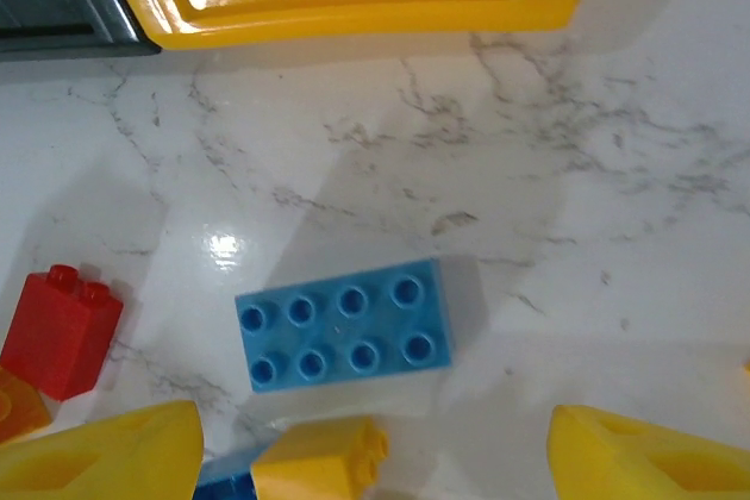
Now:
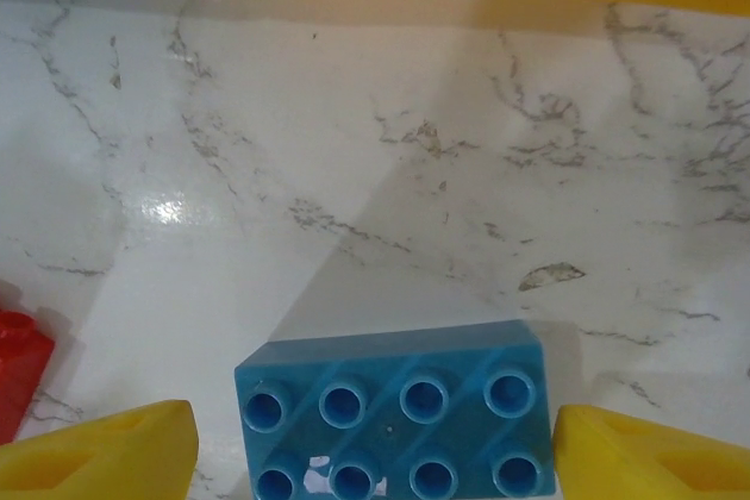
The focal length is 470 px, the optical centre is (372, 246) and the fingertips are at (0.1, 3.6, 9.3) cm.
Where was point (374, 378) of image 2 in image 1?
[323, 293]
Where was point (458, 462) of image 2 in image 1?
[381, 344]
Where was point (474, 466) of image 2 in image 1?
[391, 346]
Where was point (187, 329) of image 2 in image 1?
[209, 284]
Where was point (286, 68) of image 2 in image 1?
[263, 100]
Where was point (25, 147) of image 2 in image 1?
[101, 171]
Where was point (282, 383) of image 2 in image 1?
[265, 303]
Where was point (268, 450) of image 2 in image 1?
[258, 349]
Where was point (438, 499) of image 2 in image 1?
[369, 370]
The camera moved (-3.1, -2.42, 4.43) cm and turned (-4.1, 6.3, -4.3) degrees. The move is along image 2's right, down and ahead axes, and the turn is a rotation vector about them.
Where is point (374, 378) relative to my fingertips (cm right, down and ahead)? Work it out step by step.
In image 1: (323, 293)
Lens distortion: small
With the camera's turn undone = (323, 293) rotated by (4.1, -6.3, 4.3) degrees = (268, 254)
Shift in y = 254 - 378 = -124 px
Pixels from centre = 254 - 246 = 8 px
Depth = (focal length * move down - pixels from centre * move ahead) / shift = (470 * (-2.42) - 8 * 4.43) / (-124) = (-1137.4 - 35.44) / (-124) = -1172.84 / (-124) = 9.5 cm
Right of the camera = (x - centre x) * depth / focal length = (374 - 372) * 9.5 / 470 = 0.0 cm
Down from the camera = (y - centre y) * depth / focal length = (378 - 246) * 9.5 / 470 = 2.7 cm
Offset = (right, down, depth) - fingertips = (0.0, 2.7, 9.5) - (0.1, 3.6, 9.3) = (-0.1, -0.9, 0.2) cm
Is that point where the fingertips would close? maybe
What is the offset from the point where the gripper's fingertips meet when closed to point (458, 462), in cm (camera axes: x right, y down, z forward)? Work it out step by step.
In image 1: (381, 344)
Lens distortion: small
With the camera's turn undone = (381, 344) rotated by (4.1, -6.3, 4.3) degrees = (323, 308)
Shift in y = 308 - 462 = -154 px
Pixels from centre = 308 - 246 = 62 px
Depth = (focal length * move down - pixels from centre * move ahead) / shift = (470 * (-2.42) - 62 * 4.43) / (-154) = (-1137.4 - 274.66) / (-154) = -1412.06 / (-154) = 9.2 cm
Right of the camera = (x - centre x) * depth / focal length = (458 - 372) * 9.2 / 470 = 1.7 cm
Down from the camera = (y - centre y) * depth / focal length = (462 - 246) * 9.2 / 470 = 4.2 cm
Offset = (right, down, depth) - fingertips = (1.7, 4.2, 9.2) - (0.1, 3.6, 9.3) = (1.6, 0.6, -0.1) cm
Is that point where the fingertips would close? yes
